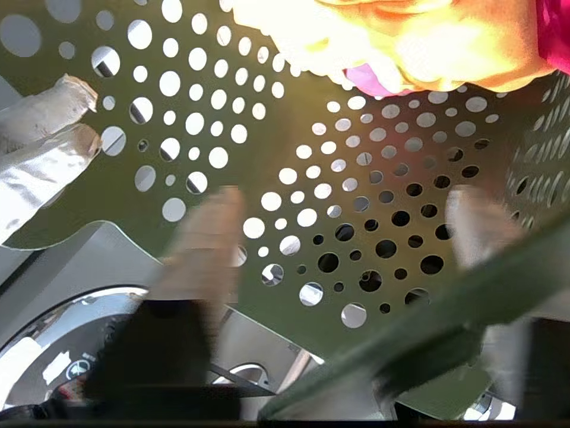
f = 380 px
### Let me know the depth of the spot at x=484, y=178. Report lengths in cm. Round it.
About 31 cm

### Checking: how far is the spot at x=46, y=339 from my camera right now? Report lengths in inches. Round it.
About 36 in

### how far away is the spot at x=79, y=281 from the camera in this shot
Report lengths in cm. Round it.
About 100 cm

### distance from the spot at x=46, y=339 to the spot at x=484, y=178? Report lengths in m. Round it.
About 0.99 m

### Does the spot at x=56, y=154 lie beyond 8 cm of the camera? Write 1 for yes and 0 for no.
1

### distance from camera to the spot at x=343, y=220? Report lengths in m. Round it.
About 0.33 m

